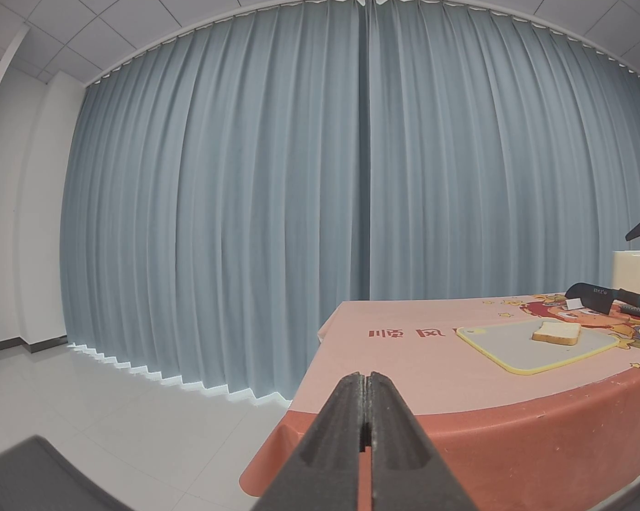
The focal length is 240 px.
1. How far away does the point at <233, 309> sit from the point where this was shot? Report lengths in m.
Approximately 1.383 m
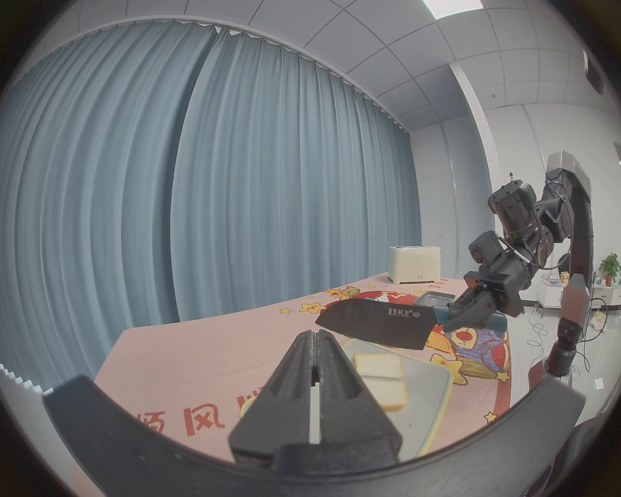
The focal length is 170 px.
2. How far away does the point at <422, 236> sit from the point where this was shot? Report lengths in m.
Approximately 2.585 m
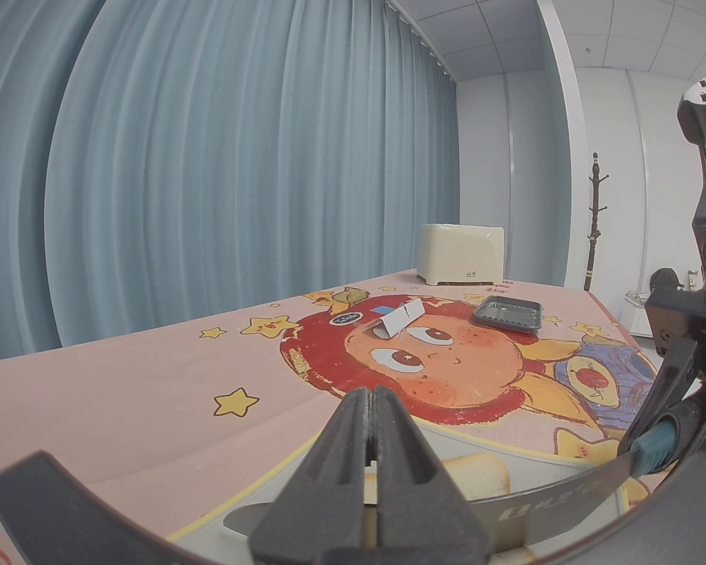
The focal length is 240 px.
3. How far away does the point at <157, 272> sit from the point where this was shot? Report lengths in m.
Approximately 0.654 m
